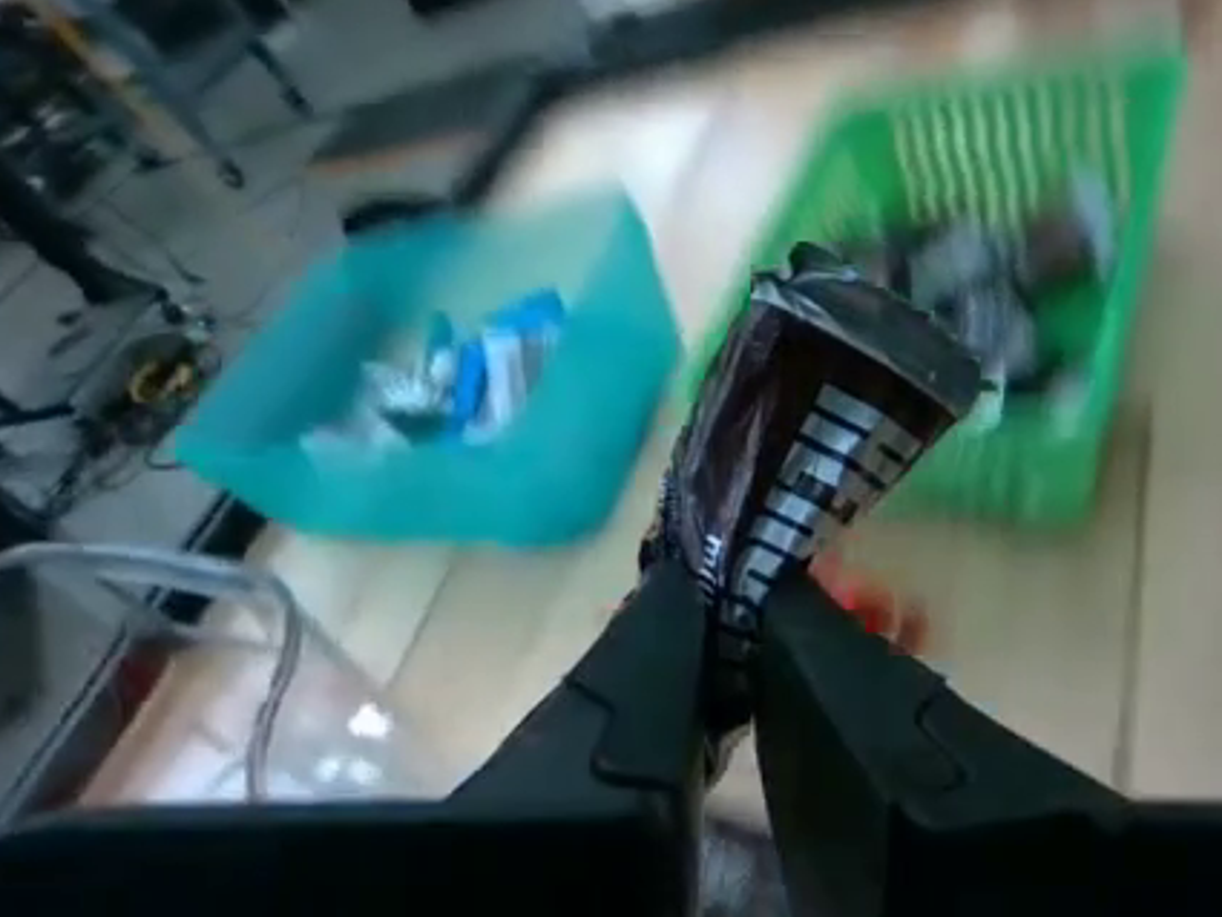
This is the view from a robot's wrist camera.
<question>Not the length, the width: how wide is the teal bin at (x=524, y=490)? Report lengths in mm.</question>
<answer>~204 millimetres</answer>
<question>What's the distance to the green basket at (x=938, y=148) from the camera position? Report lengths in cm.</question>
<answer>~32.3 centimetres</answer>
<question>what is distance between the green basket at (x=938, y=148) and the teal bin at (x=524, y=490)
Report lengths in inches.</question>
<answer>~7.3 inches</answer>
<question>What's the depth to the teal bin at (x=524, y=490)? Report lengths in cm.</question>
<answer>~30.3 centimetres</answer>
